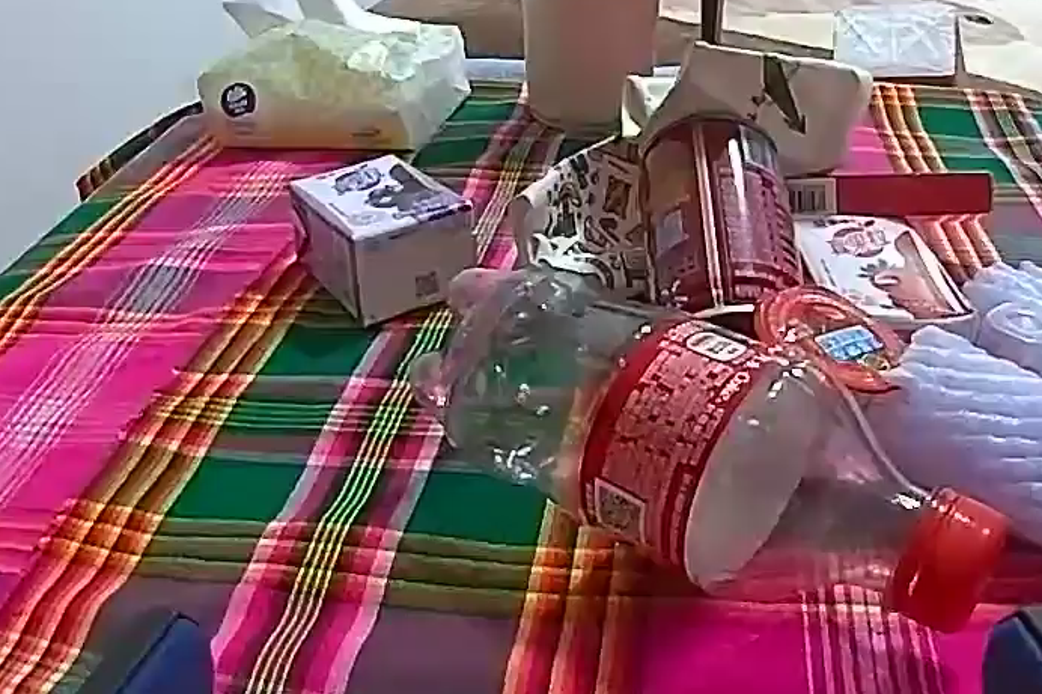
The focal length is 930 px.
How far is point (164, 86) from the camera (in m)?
1.379
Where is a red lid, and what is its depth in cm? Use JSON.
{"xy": [955, 545], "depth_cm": 17.8}
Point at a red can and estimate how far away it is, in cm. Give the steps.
Pixel: (722, 213)
Opposite edges: (651, 220), (789, 207)
Apparent span = sqrt((789 - 651)^2 + (220 - 207)^2) = 139 px
Actual span ≈ 4.4 cm
Distance = focal length * actual span / apparent span = 930 * 4.4 / 139 = 29.4 cm
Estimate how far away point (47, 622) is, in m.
0.209
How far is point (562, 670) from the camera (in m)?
0.205
